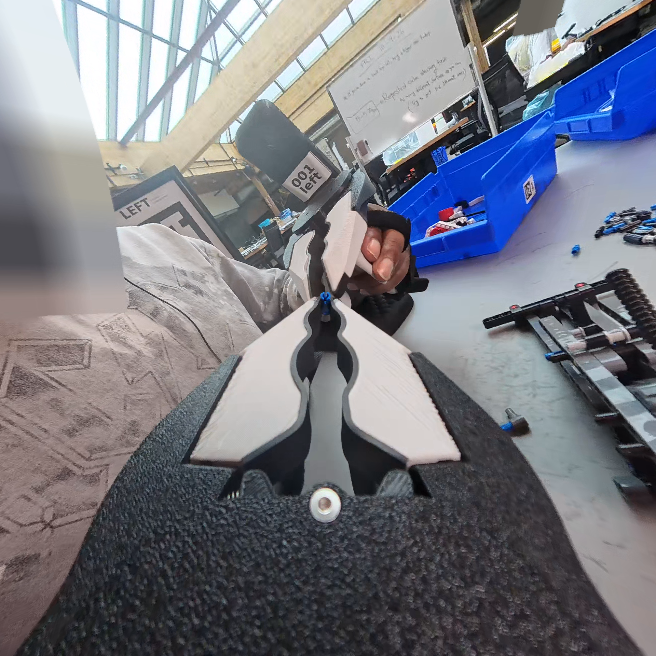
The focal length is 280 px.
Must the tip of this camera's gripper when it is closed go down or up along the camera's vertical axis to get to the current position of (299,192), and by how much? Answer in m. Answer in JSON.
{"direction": "up", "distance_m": 0.116}

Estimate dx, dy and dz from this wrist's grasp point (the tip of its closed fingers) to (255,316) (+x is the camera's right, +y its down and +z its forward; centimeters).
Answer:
(-11.4, -0.3, 27.6)

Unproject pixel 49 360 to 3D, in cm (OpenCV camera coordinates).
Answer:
(-20.5, 2.4, 20.3)

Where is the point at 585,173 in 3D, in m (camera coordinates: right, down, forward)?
(0.394, -0.237, 0.422)

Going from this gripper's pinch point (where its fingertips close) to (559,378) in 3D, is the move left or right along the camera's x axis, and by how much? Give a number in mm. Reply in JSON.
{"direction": "right", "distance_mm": 160}

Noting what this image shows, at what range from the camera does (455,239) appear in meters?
0.386

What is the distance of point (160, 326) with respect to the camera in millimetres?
273

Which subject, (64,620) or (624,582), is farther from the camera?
(624,582)

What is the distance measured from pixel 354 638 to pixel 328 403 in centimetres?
27.8

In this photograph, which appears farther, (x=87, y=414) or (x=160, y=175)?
(x=160, y=175)

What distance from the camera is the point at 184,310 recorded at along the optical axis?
0.981 feet

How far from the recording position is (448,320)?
31.5 centimetres

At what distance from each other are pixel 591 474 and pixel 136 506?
0.197m

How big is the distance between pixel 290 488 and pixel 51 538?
15.2 centimetres

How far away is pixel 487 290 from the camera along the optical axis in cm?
32.0

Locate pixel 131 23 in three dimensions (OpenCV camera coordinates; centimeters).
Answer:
(-287.1, -444.4, 401.1)

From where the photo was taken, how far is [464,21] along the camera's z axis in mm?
4873

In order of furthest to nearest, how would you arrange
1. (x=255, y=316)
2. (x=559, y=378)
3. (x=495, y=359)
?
(x=255, y=316)
(x=495, y=359)
(x=559, y=378)

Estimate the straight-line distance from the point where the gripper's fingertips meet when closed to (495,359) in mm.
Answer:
169

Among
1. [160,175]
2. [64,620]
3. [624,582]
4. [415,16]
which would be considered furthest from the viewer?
[415,16]

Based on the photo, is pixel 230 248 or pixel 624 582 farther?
pixel 230 248

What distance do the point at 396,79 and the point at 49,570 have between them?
8.854ft

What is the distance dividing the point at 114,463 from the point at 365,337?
21.6 cm

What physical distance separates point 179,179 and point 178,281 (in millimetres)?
562

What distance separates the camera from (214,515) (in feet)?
0.165

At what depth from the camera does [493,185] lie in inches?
13.32

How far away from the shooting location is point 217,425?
0.232ft
